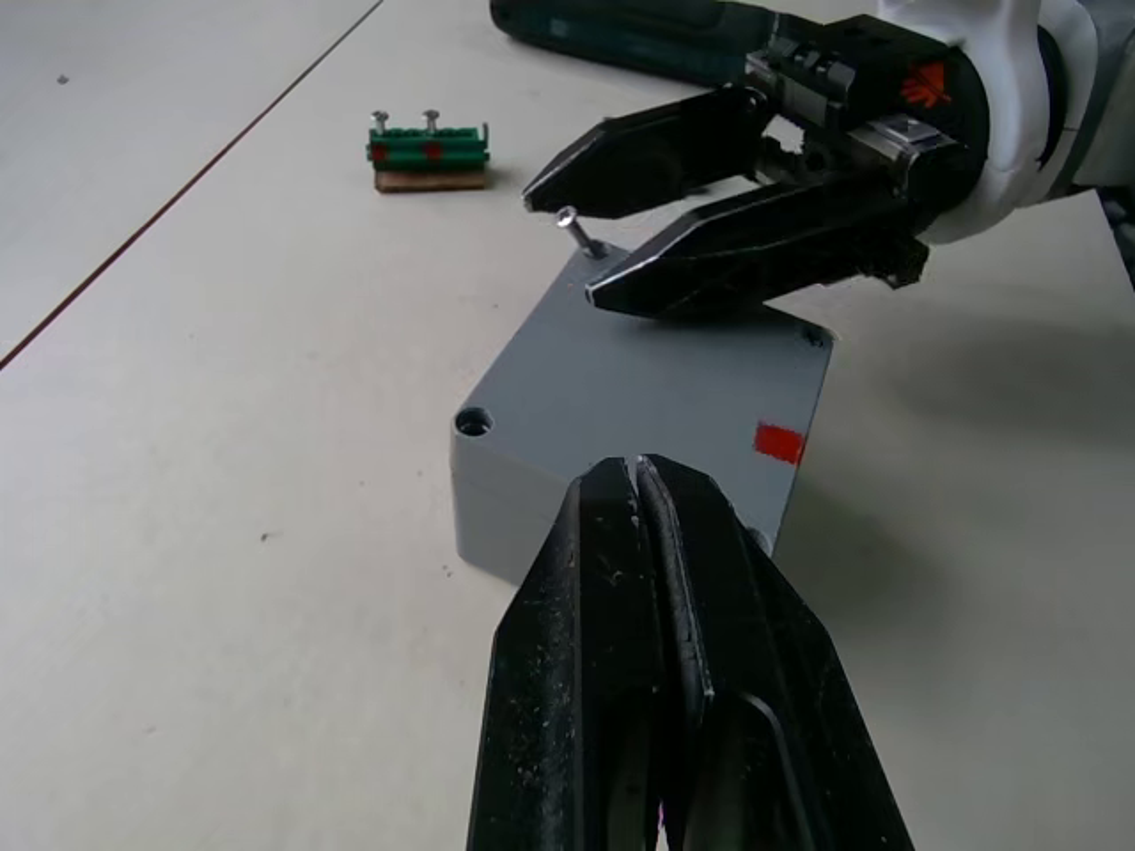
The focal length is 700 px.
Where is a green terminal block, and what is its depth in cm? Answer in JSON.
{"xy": [435, 158], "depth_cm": 27.9}
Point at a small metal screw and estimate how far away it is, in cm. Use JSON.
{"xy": [564, 220], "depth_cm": 17.0}
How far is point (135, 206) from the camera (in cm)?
25.5
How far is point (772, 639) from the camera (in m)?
0.062
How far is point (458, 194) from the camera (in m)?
0.283
